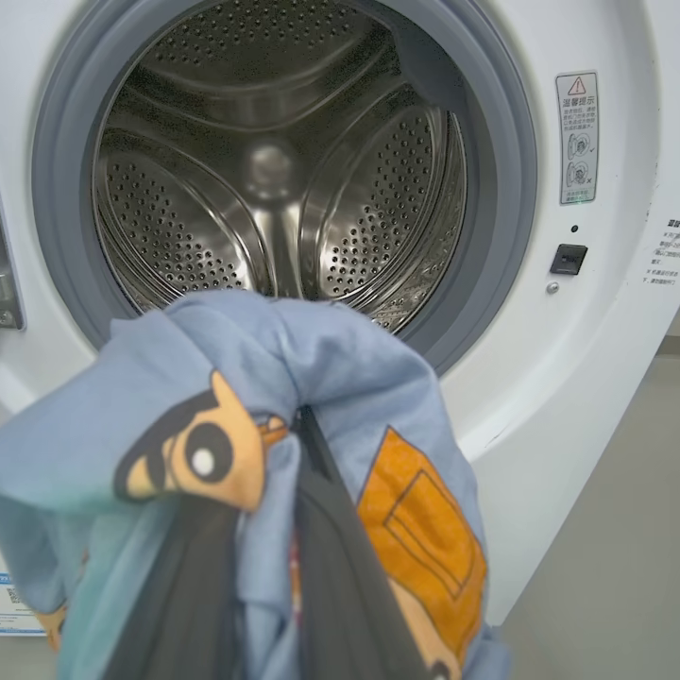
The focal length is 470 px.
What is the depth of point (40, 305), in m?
0.305
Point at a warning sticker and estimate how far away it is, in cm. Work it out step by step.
Location: (576, 83)
Opposite edges: (576, 74), (581, 202)
Size in the image = √((581 − 576)² + (202 − 74)²) = 128 px
Physical size ≈ 7.8 cm
Depth = focal length × physical size / size in the image = 470 × 7.8 / 128 = 28.6 cm
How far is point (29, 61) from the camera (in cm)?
23.6
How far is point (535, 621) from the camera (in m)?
0.547
